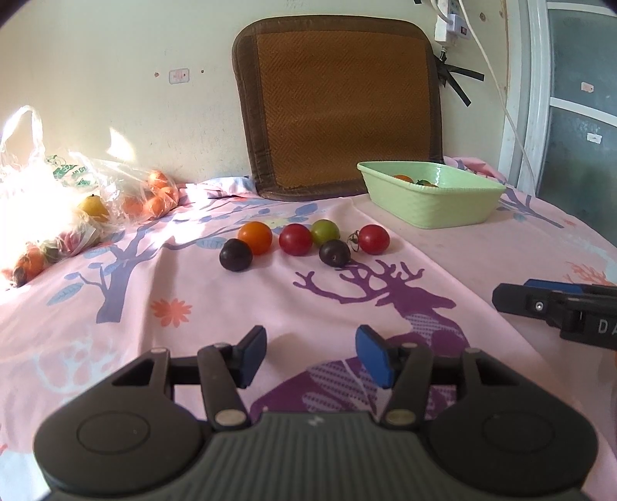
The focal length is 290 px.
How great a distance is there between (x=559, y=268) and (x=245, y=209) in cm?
40.2

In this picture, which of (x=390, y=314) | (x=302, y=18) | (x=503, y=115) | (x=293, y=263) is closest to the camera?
(x=390, y=314)

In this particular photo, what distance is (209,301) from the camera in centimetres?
19.8

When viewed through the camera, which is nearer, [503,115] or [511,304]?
[511,304]

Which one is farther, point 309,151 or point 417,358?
point 309,151

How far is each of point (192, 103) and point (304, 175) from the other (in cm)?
22.7

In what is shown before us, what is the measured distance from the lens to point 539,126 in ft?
1.520

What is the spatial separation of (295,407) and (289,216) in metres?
0.246

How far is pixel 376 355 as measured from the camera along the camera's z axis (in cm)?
11.2

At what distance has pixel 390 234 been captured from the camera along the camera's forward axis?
0.939 ft

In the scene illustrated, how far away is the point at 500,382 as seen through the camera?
0.070m

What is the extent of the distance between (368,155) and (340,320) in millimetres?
392

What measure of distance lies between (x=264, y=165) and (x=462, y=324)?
1.283ft

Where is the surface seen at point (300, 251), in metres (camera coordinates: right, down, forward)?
(-0.013, -0.012, 0.249)

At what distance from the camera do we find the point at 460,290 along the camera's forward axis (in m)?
0.207

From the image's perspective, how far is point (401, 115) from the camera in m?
0.461

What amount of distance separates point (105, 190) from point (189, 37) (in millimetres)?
272

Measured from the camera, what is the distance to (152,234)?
30.1cm

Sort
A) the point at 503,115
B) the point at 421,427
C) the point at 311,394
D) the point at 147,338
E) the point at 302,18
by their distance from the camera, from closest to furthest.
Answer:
the point at 421,427
the point at 311,394
the point at 147,338
the point at 302,18
the point at 503,115

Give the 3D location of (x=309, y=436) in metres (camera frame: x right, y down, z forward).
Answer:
(-0.001, 0.035, 0.051)

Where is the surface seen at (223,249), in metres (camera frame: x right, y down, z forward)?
(-0.074, -0.012, 0.225)

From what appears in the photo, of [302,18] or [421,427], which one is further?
[302,18]

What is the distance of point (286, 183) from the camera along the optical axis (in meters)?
0.459
